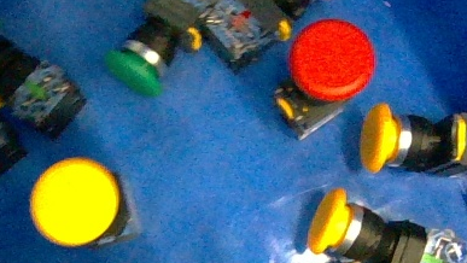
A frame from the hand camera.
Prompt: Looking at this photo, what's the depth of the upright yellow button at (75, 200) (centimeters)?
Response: around 20 centimeters

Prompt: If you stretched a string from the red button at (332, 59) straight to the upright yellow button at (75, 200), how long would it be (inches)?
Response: around 5 inches

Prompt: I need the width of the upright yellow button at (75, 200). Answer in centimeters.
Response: around 4 centimeters

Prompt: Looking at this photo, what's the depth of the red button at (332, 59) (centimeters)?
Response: around 22 centimeters

